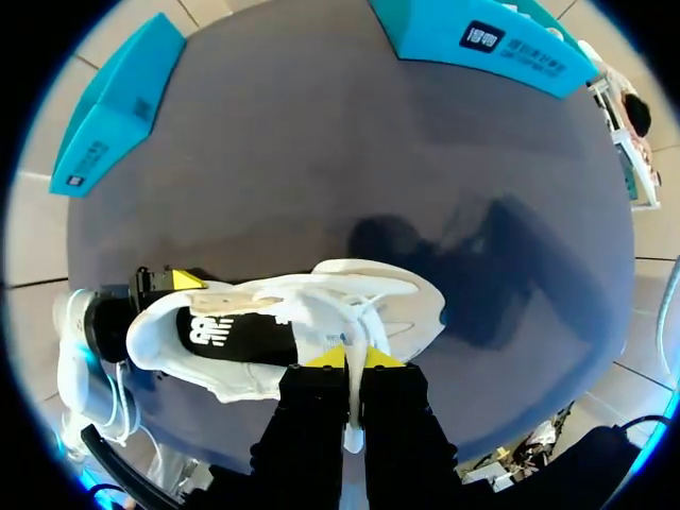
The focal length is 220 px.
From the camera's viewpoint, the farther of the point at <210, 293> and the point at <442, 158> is the point at <442, 158>.
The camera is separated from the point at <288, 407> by 6.6 centimetres.
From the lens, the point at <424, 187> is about 21.6 centimetres away.
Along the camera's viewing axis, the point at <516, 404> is 22.9 centimetres out.
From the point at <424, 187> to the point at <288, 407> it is 22.0 centimetres.
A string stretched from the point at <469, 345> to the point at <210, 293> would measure 27.2 centimetres.
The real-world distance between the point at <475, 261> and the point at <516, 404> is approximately 26.0 centimetres.
